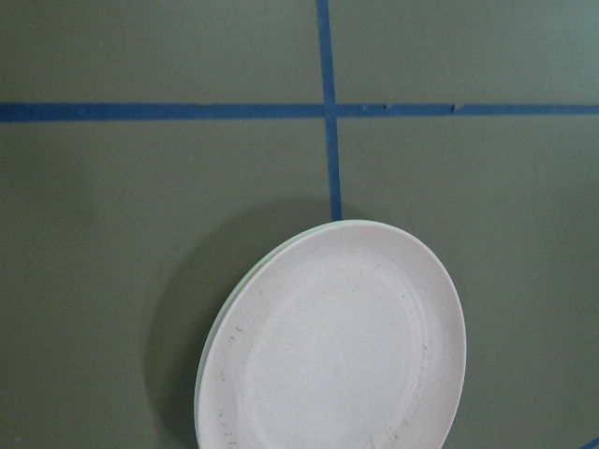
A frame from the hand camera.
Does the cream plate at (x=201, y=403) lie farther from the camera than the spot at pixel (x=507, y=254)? no
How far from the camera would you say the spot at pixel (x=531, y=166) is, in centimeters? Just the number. 43.6
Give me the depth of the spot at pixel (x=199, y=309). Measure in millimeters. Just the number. 292
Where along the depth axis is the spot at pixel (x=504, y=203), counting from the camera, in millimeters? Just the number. 422
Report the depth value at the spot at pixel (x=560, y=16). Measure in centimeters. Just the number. 43.8
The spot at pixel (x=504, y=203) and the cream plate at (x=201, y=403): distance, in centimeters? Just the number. 32.9
